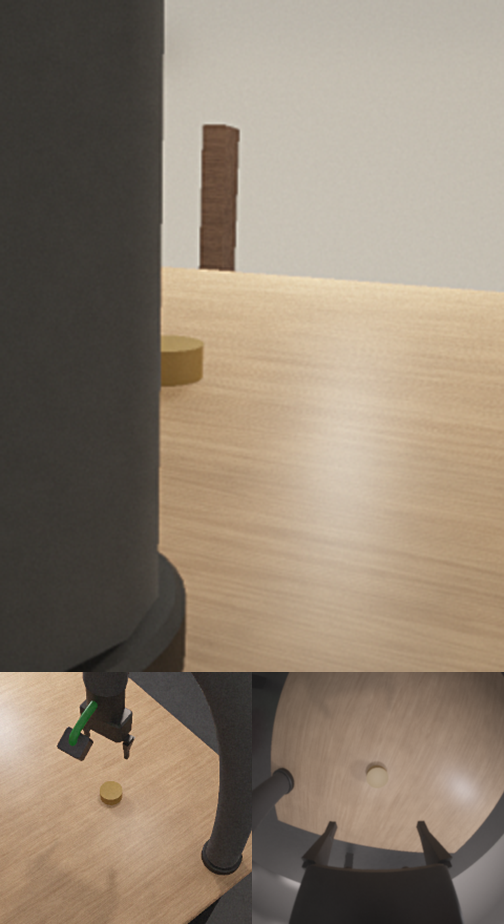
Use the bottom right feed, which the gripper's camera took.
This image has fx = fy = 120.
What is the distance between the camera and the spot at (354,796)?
Around 0.354 meters
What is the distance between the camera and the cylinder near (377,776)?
Around 0.300 meters
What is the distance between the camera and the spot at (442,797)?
Around 0.380 meters
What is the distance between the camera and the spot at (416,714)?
Around 0.239 meters
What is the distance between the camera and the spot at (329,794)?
Around 0.344 meters
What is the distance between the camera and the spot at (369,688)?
Around 0.199 meters
